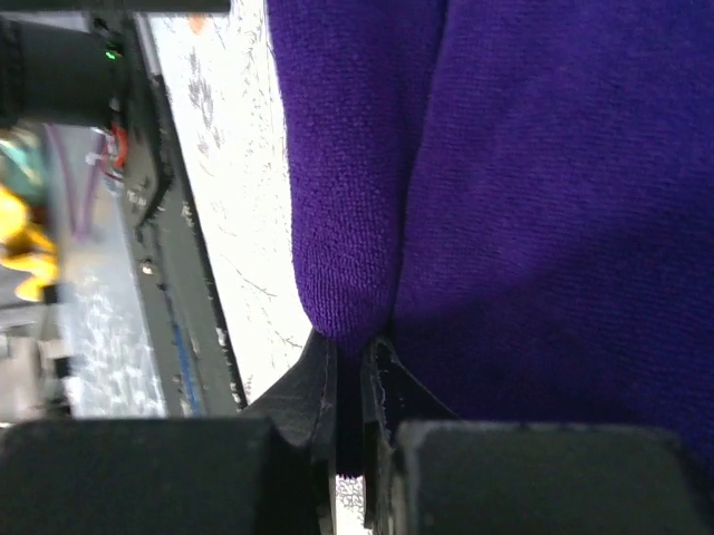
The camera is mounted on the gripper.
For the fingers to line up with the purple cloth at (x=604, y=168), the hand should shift 5.1 centimeters to the right.
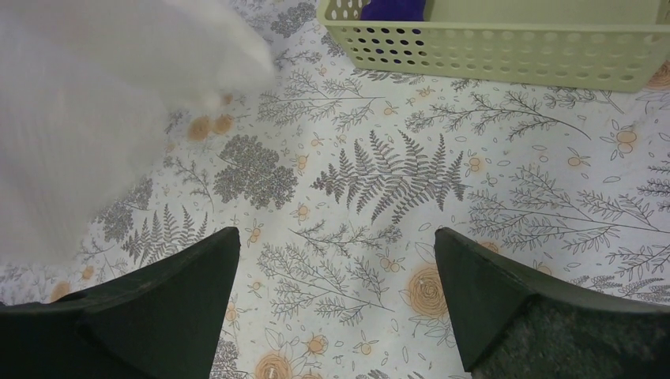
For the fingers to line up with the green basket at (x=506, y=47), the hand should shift 13.7 centimeters to the right.
